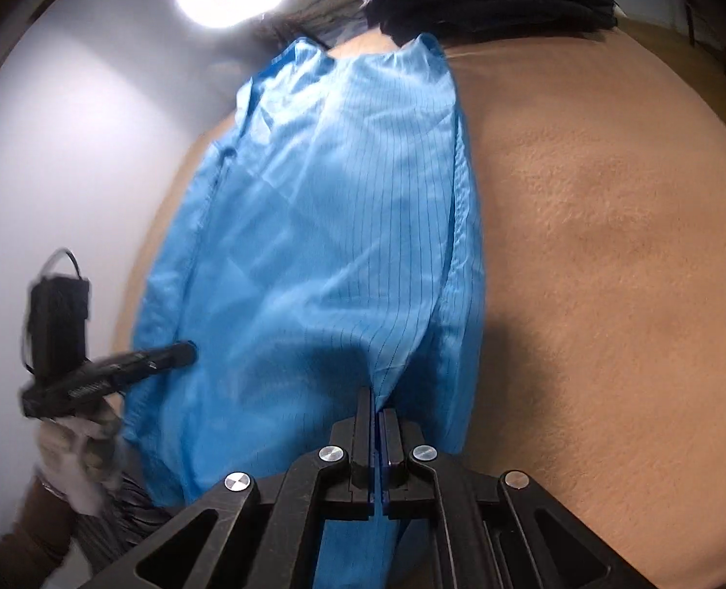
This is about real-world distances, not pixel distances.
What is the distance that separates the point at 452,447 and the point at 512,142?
6.73 inches

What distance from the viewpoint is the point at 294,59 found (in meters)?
0.44

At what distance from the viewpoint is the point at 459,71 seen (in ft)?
0.68

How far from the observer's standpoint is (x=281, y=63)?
1.509 ft

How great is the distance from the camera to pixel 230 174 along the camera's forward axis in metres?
0.35

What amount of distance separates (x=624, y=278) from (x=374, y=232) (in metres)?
0.14

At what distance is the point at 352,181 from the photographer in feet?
0.66

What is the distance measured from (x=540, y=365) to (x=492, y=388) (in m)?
0.02

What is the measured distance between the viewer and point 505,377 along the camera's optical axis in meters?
0.12

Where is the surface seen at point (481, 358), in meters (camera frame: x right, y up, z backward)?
(0.054, -0.029, -0.130)

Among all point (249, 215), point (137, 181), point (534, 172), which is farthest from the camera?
point (137, 181)

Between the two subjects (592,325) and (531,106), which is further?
(531,106)

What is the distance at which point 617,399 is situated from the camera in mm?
88

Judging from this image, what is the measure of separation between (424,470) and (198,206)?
0.43 meters

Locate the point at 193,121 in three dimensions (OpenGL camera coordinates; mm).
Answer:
(-501, 520, -699)

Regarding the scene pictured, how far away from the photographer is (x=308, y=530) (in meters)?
0.05

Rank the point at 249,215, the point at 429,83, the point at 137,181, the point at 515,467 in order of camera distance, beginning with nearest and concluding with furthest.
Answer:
the point at 515,467
the point at 429,83
the point at 249,215
the point at 137,181

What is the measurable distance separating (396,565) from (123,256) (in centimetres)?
78.2

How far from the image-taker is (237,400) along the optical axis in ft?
0.62

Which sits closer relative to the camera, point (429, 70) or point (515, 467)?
point (515, 467)

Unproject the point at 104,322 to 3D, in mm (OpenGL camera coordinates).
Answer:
(-598, -55, -516)

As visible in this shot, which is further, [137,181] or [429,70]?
[137,181]

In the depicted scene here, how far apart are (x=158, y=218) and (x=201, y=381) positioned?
1.873ft
